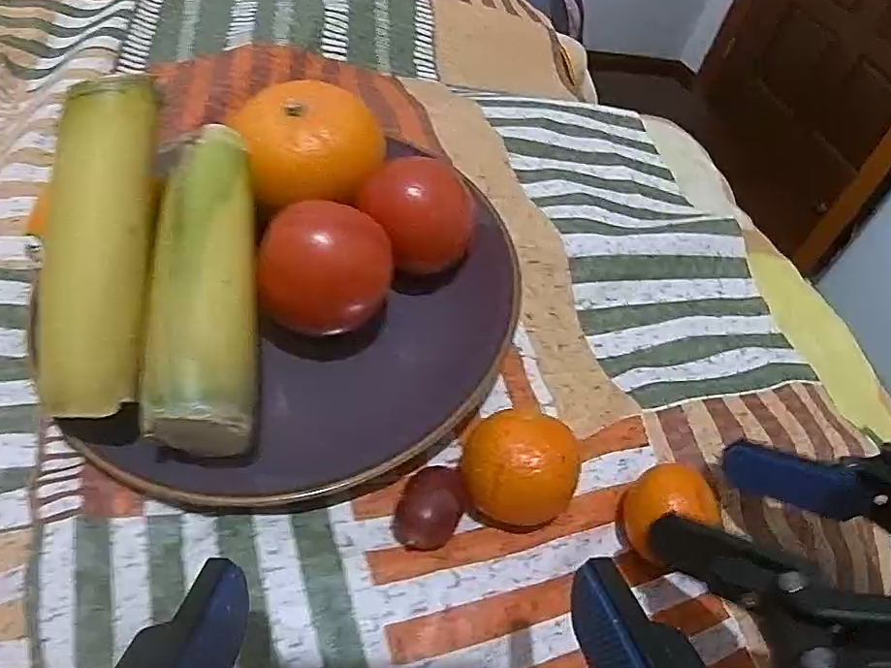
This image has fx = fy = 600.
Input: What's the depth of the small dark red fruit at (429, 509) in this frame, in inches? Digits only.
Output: 6.7
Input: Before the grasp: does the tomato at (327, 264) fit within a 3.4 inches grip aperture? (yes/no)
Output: yes
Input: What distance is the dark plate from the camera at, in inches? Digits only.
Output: 7.9
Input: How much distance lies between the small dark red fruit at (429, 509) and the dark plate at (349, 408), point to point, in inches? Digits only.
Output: 2.0
